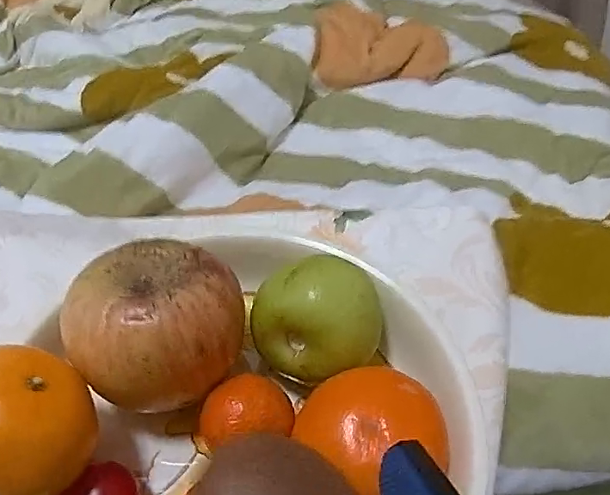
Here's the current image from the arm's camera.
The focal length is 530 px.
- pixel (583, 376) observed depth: 36 cm.
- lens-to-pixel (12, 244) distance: 28 cm.
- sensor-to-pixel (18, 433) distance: 14 cm.
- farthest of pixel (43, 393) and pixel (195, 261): Pixel (195, 261).
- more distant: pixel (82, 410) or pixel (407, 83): Pixel (407, 83).
